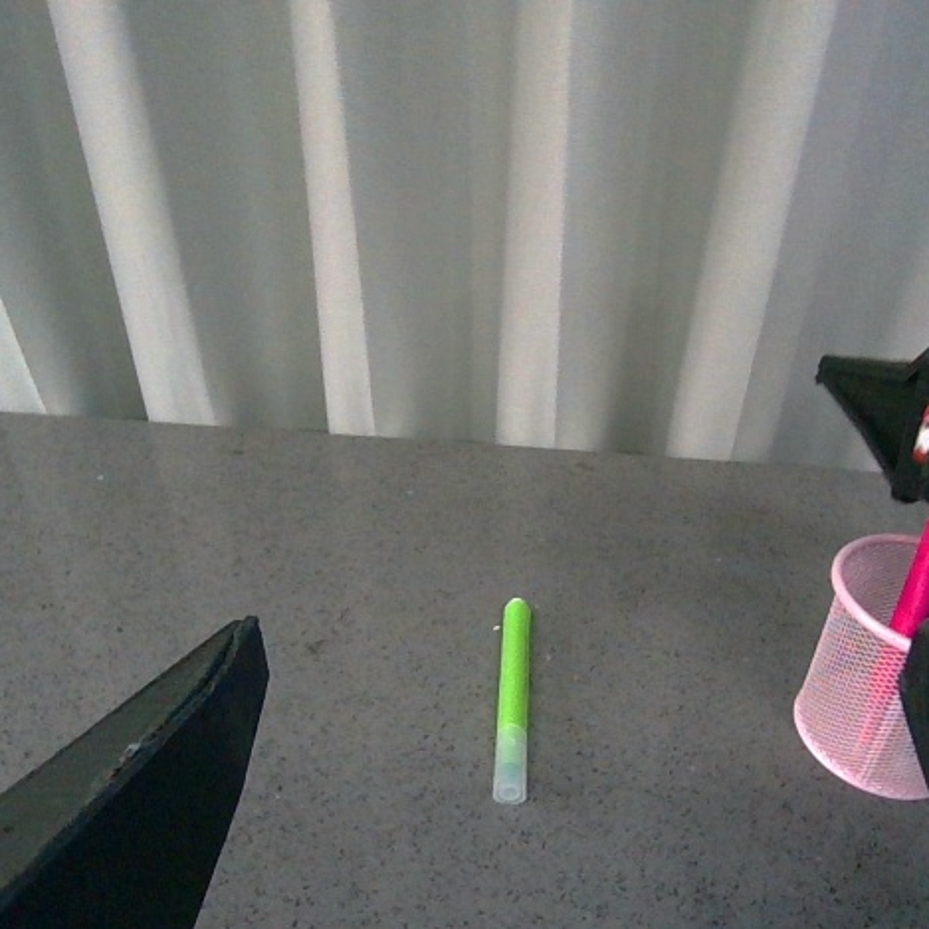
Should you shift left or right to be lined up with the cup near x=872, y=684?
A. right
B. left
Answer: A.
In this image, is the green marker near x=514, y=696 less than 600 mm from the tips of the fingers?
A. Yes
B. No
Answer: A.
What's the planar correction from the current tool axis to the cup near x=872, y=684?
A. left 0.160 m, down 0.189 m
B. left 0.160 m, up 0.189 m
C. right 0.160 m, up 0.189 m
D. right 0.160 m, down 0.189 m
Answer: D.
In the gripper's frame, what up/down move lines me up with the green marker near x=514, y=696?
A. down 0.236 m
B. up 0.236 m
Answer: A.
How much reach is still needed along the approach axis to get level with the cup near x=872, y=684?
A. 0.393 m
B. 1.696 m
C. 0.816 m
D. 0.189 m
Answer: D.
